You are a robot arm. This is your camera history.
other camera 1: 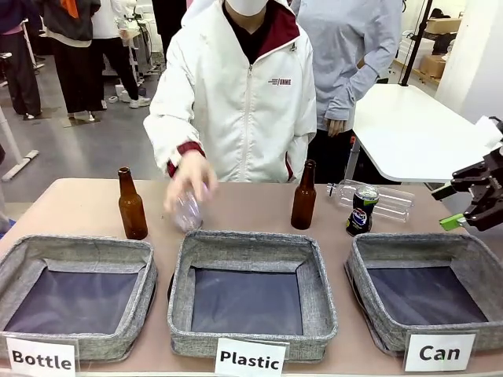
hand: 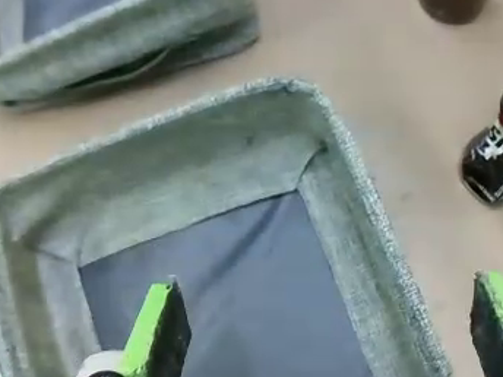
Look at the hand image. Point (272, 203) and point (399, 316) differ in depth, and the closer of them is point (399, 316).
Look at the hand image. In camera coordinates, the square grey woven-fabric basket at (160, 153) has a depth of 12.6 inches.
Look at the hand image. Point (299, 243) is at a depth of 13.4 inches.
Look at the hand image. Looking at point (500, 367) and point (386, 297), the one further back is point (386, 297).
